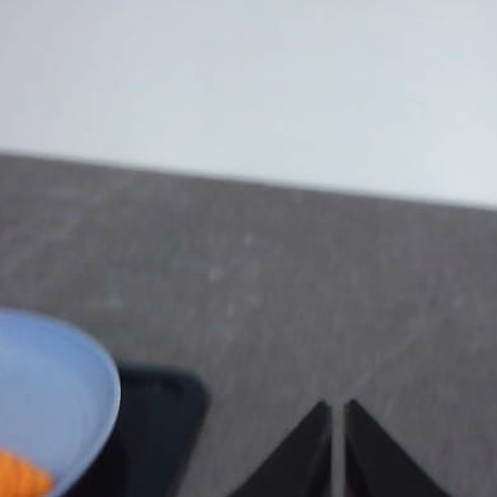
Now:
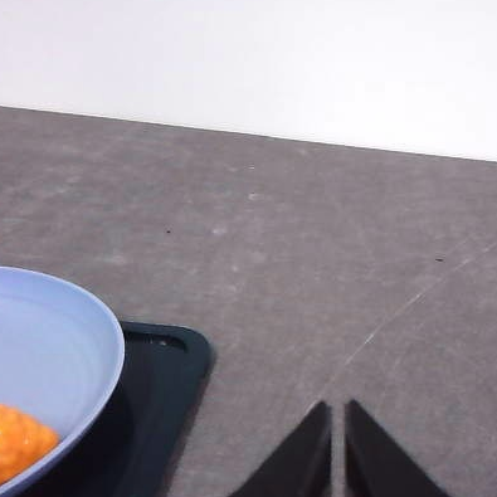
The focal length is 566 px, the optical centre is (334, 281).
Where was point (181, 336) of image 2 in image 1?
[178, 377]
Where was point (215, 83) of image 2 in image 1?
[214, 131]
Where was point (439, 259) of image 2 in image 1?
[432, 302]
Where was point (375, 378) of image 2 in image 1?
hidden
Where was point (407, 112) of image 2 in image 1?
[399, 159]
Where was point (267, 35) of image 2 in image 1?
[264, 86]
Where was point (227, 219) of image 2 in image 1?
[223, 262]
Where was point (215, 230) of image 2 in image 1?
[212, 274]
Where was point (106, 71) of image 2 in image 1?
[107, 119]
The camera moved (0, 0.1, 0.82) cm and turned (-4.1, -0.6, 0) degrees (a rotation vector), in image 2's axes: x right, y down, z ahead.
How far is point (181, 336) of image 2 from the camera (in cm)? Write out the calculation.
Match in image 1: (178, 377)
Lens distortion: small
Corrected for the turn = (178, 377) rotated by (4.1, 0.6, 0) degrees = (186, 336)
Parallax in x = 186 - 181 = 5 px, too small to triangulate
Depth ~ 33.7 cm
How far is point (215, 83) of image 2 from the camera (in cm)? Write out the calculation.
Match in image 1: (214, 131)
Lens distortion: small
Corrected for the turn = (214, 131) rotated by (4.1, 0.6, 0) degrees = (218, 87)
Parallax in y = 87 - 83 = 4 px, too small to triangulate
Depth ~ 68.0 cm
